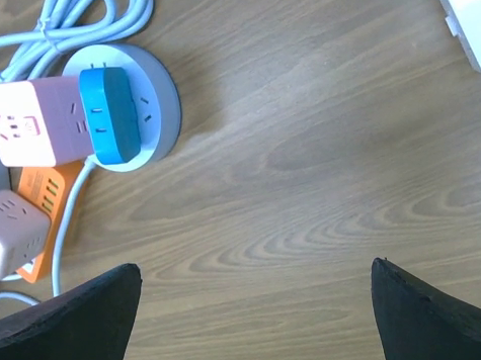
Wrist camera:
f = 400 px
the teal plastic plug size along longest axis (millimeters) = 62
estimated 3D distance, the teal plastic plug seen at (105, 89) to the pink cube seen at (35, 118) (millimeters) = 59
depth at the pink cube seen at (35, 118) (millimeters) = 270
